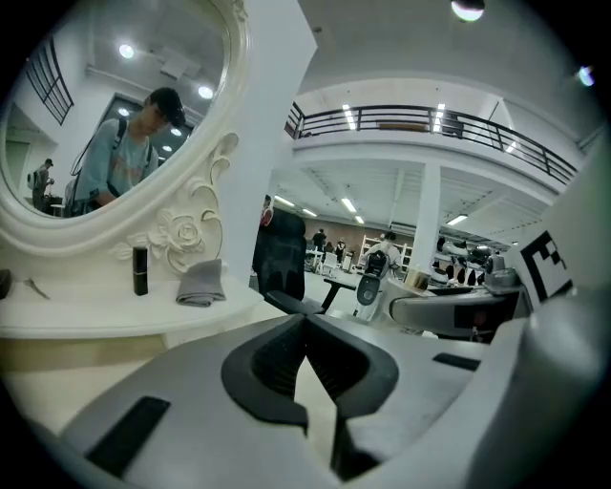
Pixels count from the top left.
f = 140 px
In this photo, of the black chair at (279,253) and the point at (172,292), the one closer to the camera is the point at (172,292).
Measured from the camera, the point at (407,162) is 1.59 m away.
The point at (425,188) and the point at (214,272) differ in depth, and the closer of them is the point at (214,272).
The range from the camera to the point at (404,322) is 0.12 m.
The distance between the camera and the point at (211,188) comes out to 0.25 m.
The distance from the camera to the point at (416,155) is 1.48 m.
